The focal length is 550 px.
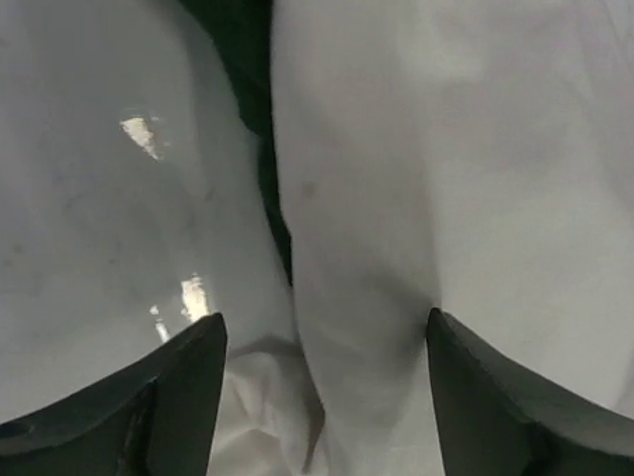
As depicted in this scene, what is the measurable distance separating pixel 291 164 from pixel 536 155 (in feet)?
0.228

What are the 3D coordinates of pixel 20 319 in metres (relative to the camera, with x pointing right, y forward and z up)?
(-0.077, 0.142, -0.021)

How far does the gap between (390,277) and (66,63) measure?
0.309ft

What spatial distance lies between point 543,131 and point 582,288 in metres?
0.051

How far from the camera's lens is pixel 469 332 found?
12.2 centimetres

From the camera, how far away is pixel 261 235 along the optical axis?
0.566 feet

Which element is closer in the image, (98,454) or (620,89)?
(98,454)

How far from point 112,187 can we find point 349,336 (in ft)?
0.241

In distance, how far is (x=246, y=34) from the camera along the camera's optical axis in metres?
0.127

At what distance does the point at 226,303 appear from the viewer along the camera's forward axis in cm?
17.3

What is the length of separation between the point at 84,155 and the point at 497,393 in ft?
0.366

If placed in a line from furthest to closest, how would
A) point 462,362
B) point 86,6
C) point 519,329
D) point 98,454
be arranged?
point 519,329
point 86,6
point 462,362
point 98,454

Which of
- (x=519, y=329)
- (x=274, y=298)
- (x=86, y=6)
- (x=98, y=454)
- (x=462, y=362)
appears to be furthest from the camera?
(x=274, y=298)

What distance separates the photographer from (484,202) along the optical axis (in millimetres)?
145

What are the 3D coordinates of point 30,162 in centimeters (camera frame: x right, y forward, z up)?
(-6.9, 13.3, 1.8)

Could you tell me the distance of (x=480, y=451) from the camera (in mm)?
92

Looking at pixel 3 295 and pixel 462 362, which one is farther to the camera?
pixel 3 295

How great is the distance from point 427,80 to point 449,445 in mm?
86

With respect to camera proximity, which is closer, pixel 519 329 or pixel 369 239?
pixel 369 239

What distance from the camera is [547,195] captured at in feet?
0.502

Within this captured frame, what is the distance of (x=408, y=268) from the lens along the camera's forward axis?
0.141 meters

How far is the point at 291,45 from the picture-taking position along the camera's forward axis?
0.406 feet

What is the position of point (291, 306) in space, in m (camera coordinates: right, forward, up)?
(-0.009, 0.186, -0.023)
